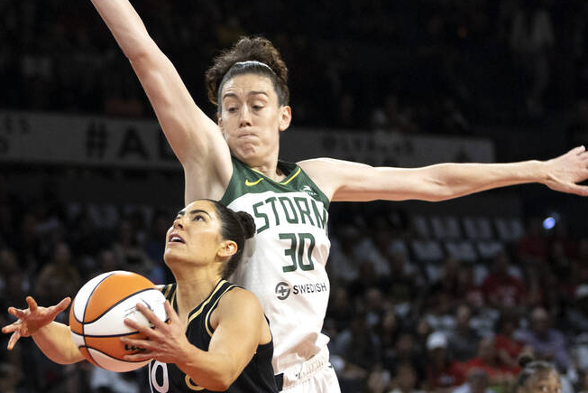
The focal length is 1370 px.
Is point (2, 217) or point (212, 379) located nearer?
point (212, 379)

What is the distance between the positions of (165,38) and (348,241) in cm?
403

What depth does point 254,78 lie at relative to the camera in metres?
5.23

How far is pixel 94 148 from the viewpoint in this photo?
58.8 ft

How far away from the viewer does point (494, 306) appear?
17624 mm

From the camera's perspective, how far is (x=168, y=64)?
5.00 m

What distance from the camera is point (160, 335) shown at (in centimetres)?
406

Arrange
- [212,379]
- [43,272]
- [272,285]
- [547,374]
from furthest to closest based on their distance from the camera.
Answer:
[43,272] → [547,374] → [272,285] → [212,379]

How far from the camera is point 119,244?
53.3ft

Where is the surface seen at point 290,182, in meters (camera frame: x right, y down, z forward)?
(-0.01, -0.06, 5.33)

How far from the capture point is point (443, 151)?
19.6 meters

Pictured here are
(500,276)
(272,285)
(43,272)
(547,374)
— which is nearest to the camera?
(272,285)

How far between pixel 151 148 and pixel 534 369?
36.8 ft

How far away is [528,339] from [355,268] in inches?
101

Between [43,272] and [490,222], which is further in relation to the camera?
[490,222]

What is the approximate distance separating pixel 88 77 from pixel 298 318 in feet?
44.8

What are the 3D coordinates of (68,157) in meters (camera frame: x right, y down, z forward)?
(-2.91, -0.50, 17.72)

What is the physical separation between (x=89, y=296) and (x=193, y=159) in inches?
28.5

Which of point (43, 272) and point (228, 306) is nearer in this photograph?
point (228, 306)

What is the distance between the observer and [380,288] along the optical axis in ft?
57.1

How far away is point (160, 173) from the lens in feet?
62.9

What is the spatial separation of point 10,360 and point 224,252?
941 centimetres

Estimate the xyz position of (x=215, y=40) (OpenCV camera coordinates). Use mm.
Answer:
(-1144, -2290, 20179)
